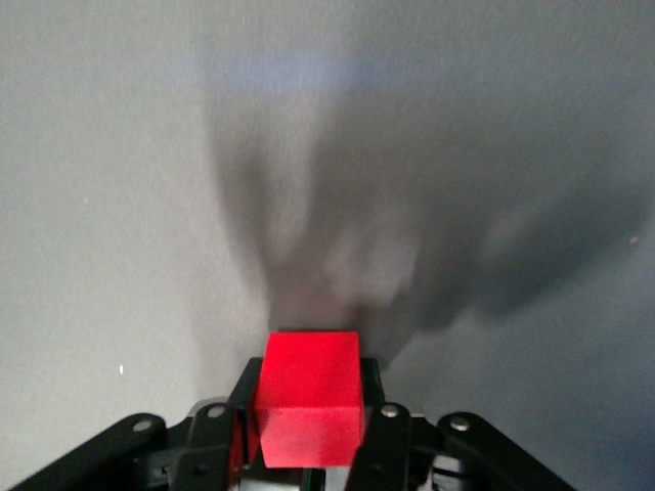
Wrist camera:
1. Camera-to-point at x=233, y=231 range in cm? Return JSON.
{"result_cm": 13.4}
2. Give me the range from the camera to the point at x=577, y=469. Answer in cm. Return JSON.
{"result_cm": 17.6}
3. How far from the camera would you say the point at x=278, y=232 is in cm? Return JSON.
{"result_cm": 13.2}
4. The point at x=466, y=209 or the point at x=582, y=378: which one is nearer the camera? Return JSON.
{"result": "point at x=466, y=209"}
5. How much distance separates the camera from the point at x=95, y=474 in cm? Return JSON.
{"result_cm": 9.1}
